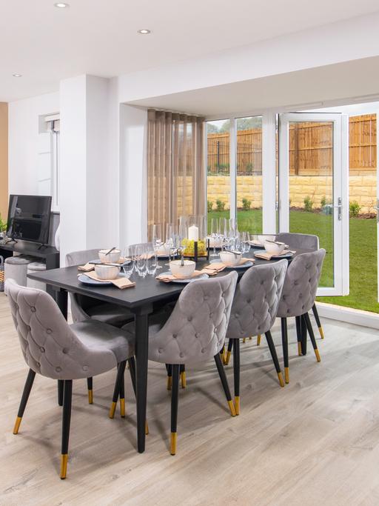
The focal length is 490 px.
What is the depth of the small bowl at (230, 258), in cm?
321.5
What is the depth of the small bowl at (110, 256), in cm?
318.0
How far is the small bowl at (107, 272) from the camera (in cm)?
269.7
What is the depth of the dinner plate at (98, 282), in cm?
266.4
